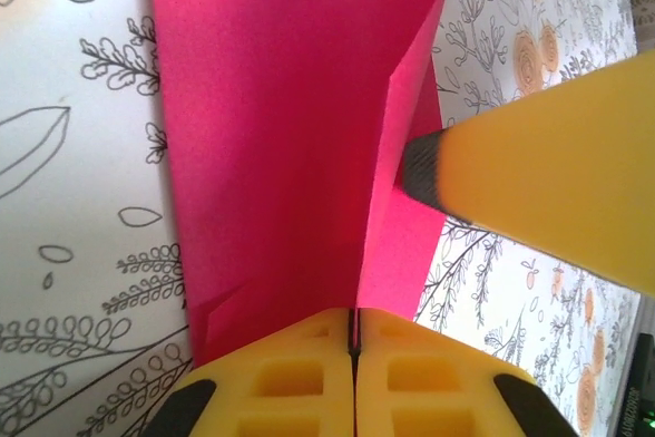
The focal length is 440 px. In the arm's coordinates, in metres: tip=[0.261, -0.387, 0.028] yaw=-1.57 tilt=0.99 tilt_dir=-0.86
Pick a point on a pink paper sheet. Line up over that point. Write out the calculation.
Pink paper sheet: pixel (299, 8)
Going straight down, the gripper lands at: (315, 321)
Error right in the image: about -0.013 m
Error up in the image: about 0.069 m
Image right, in the arm's axes = (cos(yaw), sin(yaw)) = (cos(-1.57), sin(-1.57)) = (0.001, -1.000)
Image up, in the arm's axes = (-sin(yaw), cos(yaw)) = (1.000, 0.001)
Move = error right * image right + error up * image up = -0.013 * (0.001, -1.000) + 0.069 * (1.000, 0.001) = (0.069, 0.013) m
Target = tip + move = (0.261, -0.387) + (0.069, 0.013) = (0.330, -0.374) m
Distance to move = sqrt(0.069^2 + 0.013^2) = 0.070 m
Lined up already (within 0.02 m)? 0.070 >= 0.02, so no
